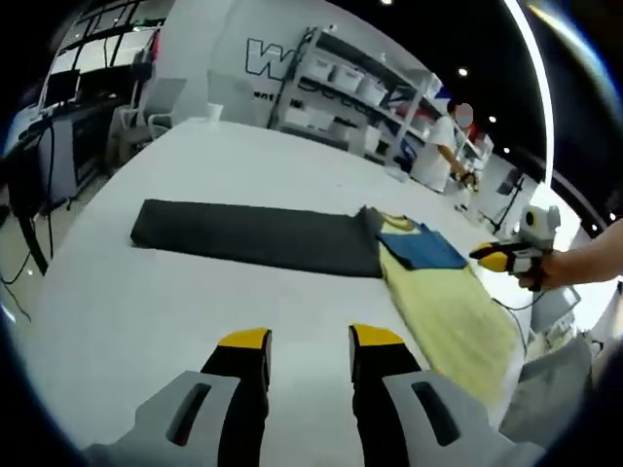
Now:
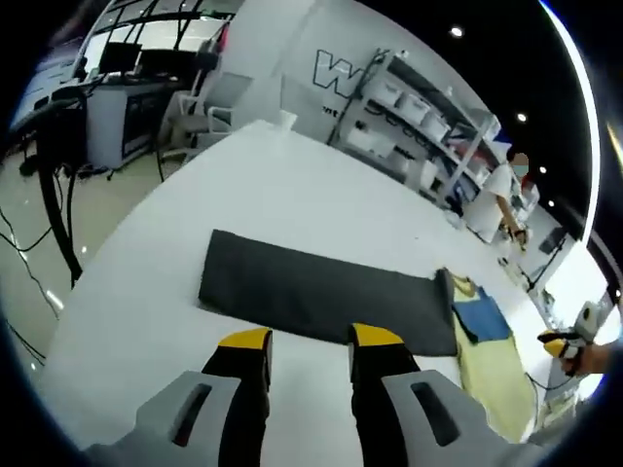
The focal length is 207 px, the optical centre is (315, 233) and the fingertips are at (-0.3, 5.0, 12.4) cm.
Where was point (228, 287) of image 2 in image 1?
[157, 232]
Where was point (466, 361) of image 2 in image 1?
[398, 284]
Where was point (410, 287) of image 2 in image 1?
[326, 222]
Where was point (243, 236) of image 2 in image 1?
[169, 201]
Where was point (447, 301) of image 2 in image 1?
[369, 231]
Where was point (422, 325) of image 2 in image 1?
[338, 251]
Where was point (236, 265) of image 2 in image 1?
[162, 218]
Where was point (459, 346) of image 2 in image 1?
[386, 270]
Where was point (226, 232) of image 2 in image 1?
[155, 199]
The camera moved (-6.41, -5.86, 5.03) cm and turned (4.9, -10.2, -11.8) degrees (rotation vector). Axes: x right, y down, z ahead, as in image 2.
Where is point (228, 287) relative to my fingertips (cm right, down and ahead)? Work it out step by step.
In image 1: (157, 232)
Lens distortion: too large to triangulate
Depth by eye ≈ 15.0 cm
Right of the camera ≈ -6.9 cm
Down from the camera ≈ 4.3 cm
From the fingertips = (right, down, depth) - fingertips = (-6.9, 4.3, 15.0) - (-0.3, 5.0, 12.4) = (-6.6, -0.7, 2.6) cm
Between the fingers? no
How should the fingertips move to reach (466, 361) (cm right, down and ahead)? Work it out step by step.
In image 1: (398, 284)
Lens distortion: too large to triangulate
Depth by eye ≈ 17.9 cm
Right of the camera ≈ 20.2 cm
Down from the camera ≈ 17.2 cm
From the fingertips = (right, down, depth) - fingertips = (20.2, 17.2, 17.9) - (-0.3, 5.0, 12.4) = (20.5, 12.2, 5.5) cm
Between the fingers? no
